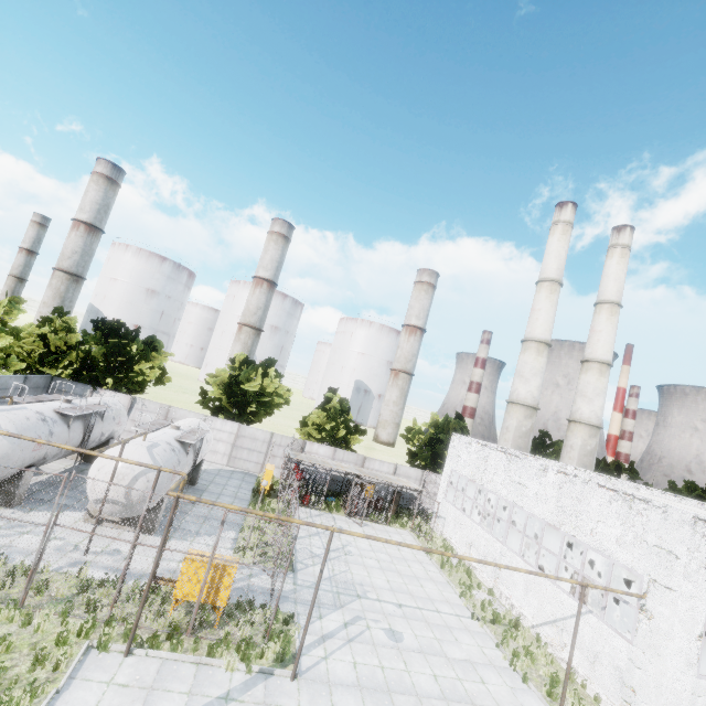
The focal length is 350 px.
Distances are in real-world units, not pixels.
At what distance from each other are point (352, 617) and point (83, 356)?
28269mm

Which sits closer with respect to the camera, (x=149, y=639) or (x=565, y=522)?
(x=149, y=639)

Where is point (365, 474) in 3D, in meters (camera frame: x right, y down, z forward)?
(0.96, 9.26, 26.81)

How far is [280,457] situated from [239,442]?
3.73 meters

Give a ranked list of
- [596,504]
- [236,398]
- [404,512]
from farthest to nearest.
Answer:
[236,398], [404,512], [596,504]

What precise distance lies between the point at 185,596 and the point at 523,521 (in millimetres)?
24485

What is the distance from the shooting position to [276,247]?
7794 centimetres

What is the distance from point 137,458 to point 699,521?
71.0 ft

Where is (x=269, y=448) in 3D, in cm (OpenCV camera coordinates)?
(-729, 835, 3091)

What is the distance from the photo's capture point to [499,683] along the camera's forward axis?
42.9 feet

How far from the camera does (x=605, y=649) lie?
45.2 feet

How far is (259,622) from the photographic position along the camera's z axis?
41.7 ft

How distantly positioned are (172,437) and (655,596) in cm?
2178

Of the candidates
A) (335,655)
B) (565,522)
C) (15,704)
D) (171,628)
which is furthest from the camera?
(565,522)

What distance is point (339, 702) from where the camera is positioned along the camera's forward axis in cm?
1038

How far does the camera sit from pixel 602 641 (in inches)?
549

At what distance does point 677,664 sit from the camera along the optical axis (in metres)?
11.8

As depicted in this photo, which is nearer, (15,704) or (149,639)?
(15,704)

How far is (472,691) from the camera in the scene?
12.3 m

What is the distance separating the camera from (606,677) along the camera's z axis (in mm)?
13453

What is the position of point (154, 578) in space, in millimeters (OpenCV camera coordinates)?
(-6679, 7609, 11906)

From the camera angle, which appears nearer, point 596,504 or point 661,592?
point 661,592

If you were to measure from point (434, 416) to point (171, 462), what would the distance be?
2717 cm
